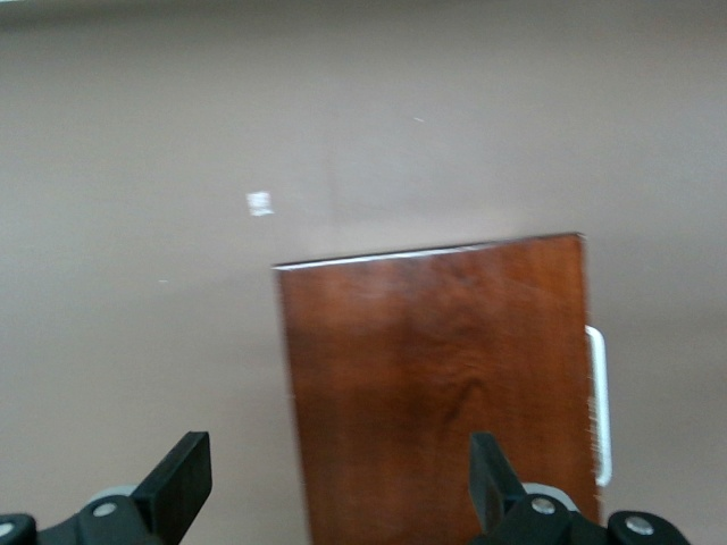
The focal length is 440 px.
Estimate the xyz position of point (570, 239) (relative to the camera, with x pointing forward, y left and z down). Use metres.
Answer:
(0.361, -0.168, -0.032)

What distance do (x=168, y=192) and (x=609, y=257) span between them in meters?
0.58

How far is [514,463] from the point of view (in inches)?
14.85

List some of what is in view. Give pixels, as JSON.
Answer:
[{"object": "handle", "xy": [600, 403]}]

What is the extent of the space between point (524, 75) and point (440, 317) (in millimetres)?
373

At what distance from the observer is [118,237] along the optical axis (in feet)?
1.90

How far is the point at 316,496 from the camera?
0.38m

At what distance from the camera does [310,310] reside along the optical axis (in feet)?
1.21

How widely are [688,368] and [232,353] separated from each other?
607mm

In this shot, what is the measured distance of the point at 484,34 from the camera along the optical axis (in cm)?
55.3

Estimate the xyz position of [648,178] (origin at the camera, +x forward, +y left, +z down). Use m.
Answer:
(0.563, -0.362, -0.127)

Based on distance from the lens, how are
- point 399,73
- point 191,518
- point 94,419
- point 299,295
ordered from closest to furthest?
1. point 191,518
2. point 299,295
3. point 399,73
4. point 94,419

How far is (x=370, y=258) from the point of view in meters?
0.37

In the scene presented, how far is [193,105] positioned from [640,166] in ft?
1.90

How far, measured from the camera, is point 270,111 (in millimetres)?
562

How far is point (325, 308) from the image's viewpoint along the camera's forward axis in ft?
1.21

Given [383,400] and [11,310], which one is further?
[11,310]

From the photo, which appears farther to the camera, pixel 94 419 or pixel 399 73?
pixel 94 419
